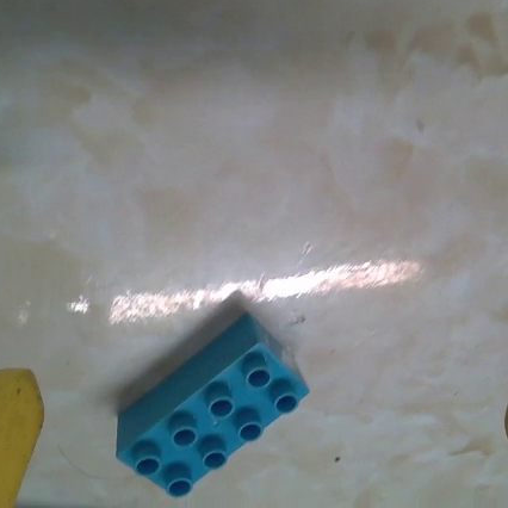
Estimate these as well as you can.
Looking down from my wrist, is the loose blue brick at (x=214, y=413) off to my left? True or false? true
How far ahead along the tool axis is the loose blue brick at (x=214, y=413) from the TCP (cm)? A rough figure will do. Estimated 4 cm.
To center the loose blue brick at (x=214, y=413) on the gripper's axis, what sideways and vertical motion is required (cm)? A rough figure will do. It's 2 cm left and 5 cm down.
